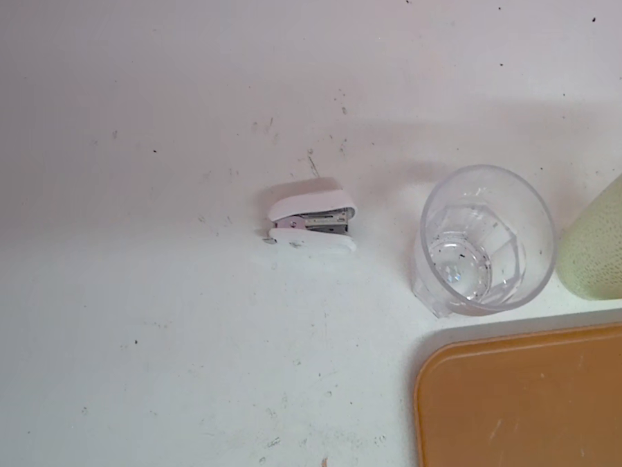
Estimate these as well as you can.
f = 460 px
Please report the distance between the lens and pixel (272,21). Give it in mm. Close to 405 mm.
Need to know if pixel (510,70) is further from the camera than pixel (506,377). Yes.
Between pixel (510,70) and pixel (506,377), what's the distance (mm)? 251 mm or so.
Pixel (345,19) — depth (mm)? 406 mm, roughly.
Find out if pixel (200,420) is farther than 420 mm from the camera No.
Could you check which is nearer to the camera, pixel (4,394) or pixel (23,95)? pixel (4,394)
